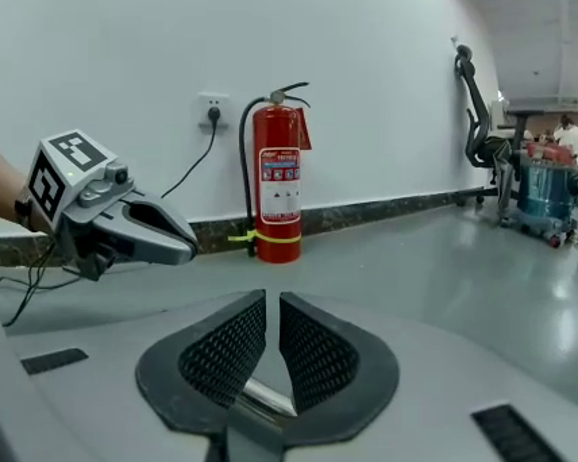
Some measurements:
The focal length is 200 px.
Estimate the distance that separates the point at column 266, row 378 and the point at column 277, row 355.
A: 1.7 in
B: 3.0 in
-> A
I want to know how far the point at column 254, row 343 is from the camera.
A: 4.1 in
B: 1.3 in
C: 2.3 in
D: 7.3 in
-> A
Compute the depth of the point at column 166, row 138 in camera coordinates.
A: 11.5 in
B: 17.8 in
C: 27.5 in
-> B
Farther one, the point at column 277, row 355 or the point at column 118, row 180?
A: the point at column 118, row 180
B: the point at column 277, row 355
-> B
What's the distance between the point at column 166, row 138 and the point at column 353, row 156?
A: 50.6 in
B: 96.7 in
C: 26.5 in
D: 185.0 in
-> C
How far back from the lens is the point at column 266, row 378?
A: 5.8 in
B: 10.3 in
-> B
